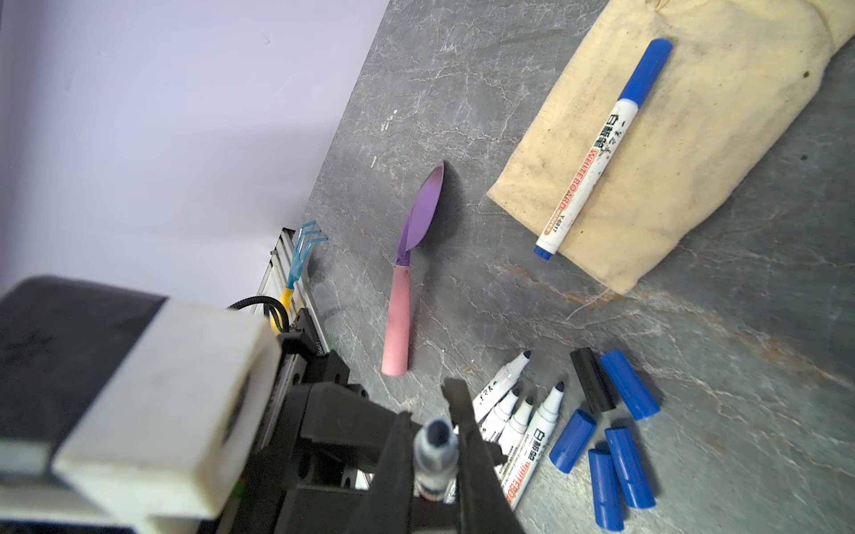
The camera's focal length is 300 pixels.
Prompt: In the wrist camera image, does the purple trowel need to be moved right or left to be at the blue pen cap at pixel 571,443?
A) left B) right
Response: B

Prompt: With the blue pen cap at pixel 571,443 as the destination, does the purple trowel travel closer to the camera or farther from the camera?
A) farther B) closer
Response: B

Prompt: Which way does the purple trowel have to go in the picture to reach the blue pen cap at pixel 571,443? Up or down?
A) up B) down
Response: B

